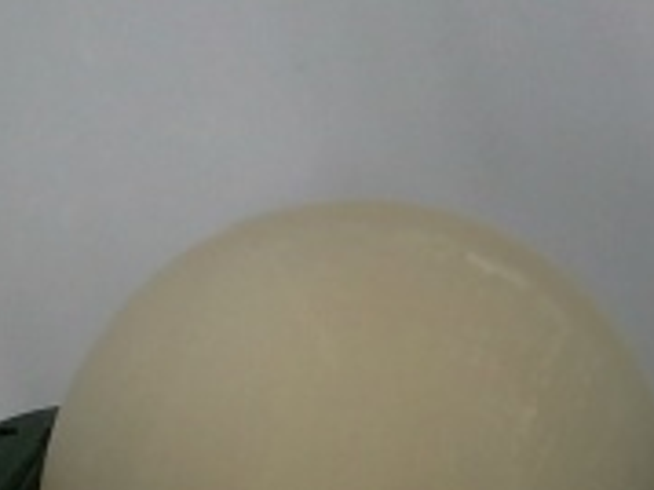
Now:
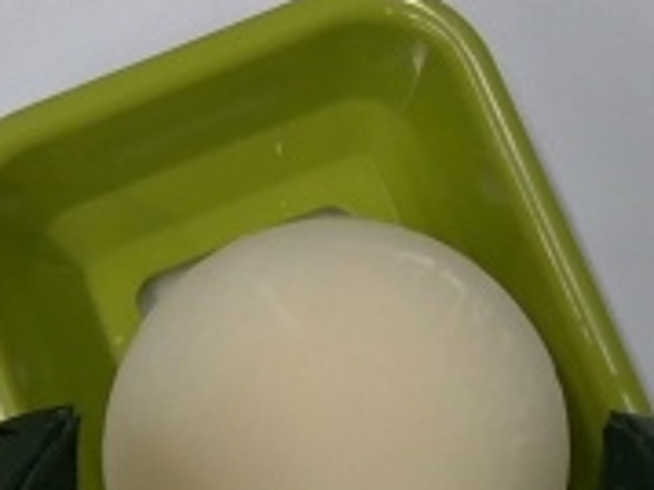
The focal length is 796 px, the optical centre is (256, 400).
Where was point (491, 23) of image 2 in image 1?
out of view
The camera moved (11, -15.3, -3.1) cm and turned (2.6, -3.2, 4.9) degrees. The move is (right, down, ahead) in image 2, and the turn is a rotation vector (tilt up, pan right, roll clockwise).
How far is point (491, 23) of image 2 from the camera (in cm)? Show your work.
In image 1: out of view, so can't triangulate
Estimated depth ≈ 15.6 cm
